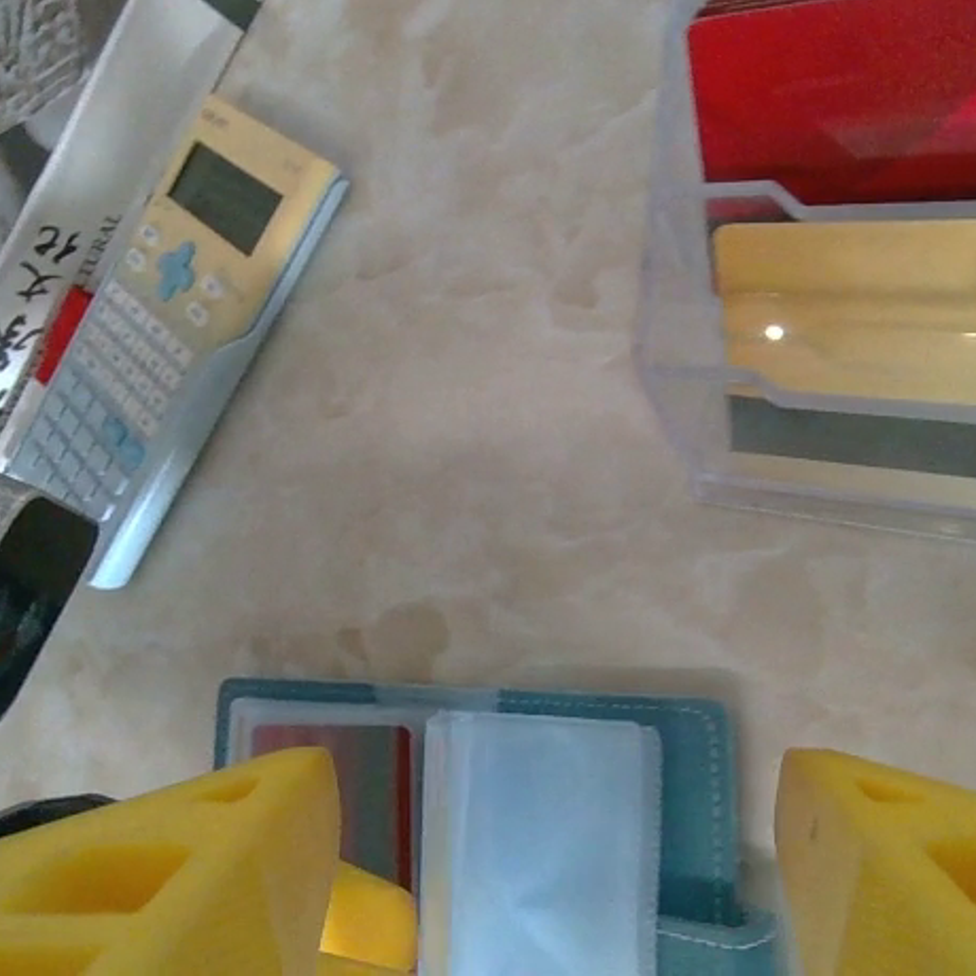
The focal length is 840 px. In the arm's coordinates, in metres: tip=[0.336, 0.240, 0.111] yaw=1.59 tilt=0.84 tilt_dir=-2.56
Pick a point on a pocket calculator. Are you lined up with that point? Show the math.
Pocket calculator: at (198, 285)
Going straight down, the gripper lands at: (794, 733)
Gap right in the picture ~ -0.181 m
Gap up in the picture ~ 0.139 m
Picture right, in the arm's axes = (cos(yaw), sin(yaw)) = (cos(1.59), sin(1.59)) = (-0.019, 1.000)
Picture up, in the arm's axes = (-sin(yaw), cos(yaw)) = (-1.000, -0.019)
Move = gap right * picture right + gap up * picture up = -0.181 * (-0.019, 1.000) + 0.139 * (-1.000, -0.019) = (-0.136, -0.184) m
New position = tip + move = (0.336, 0.240) + (-0.136, -0.184) = (0.200, 0.056) m
Distance to move = sqrt((-0.136)**2 + (-0.184)**2) = 0.229 m
Lined up (within 0.02 m)? 0.229 >= 0.02, so no
